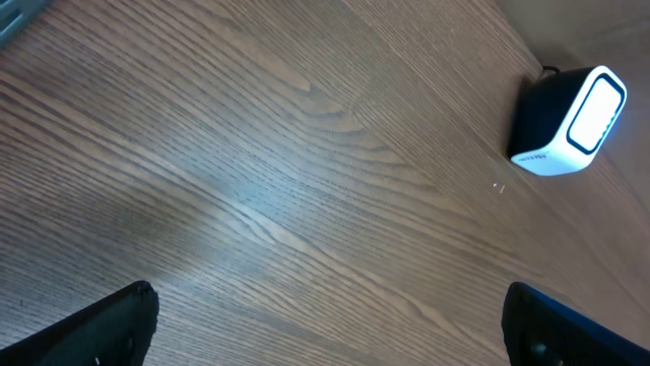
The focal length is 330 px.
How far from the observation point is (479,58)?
1.326 ft

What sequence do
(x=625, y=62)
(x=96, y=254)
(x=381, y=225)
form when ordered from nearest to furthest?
(x=96, y=254)
(x=381, y=225)
(x=625, y=62)

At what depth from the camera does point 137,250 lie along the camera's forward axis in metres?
0.23

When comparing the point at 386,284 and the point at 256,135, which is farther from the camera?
the point at 386,284

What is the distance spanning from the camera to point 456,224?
389 mm

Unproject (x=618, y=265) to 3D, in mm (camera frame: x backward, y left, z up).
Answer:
(-594, -530, -149)

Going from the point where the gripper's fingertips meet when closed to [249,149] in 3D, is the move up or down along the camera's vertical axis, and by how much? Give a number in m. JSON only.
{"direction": "up", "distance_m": 0.061}

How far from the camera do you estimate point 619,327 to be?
59.8cm

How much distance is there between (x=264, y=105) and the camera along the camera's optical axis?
27.6cm

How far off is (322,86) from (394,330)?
0.26m

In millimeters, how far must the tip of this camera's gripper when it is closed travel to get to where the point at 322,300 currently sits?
222

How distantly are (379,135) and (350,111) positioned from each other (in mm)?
40

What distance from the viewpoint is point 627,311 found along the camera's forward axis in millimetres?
613

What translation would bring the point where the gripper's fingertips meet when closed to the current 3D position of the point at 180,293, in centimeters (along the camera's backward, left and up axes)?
(-15.2, 10.9, -4.9)

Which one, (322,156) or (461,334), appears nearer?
(322,156)

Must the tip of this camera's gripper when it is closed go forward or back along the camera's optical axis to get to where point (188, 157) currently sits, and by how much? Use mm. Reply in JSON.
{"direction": "forward", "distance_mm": 153}

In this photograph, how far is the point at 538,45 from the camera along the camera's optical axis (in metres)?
0.44

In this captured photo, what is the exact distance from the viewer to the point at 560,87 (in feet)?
1.28

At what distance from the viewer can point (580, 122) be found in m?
0.38

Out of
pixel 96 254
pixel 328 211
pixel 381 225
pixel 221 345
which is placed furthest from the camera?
pixel 381 225

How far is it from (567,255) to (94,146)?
621mm

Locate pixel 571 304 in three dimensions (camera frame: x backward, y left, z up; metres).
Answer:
(-0.519, -0.389, -0.192)

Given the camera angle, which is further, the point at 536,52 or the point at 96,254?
the point at 536,52

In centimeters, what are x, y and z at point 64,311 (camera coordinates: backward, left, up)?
(-21.4, 17.2, -8.4)

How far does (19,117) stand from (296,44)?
202 mm

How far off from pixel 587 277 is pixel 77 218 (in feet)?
2.28

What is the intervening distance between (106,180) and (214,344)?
0.15m
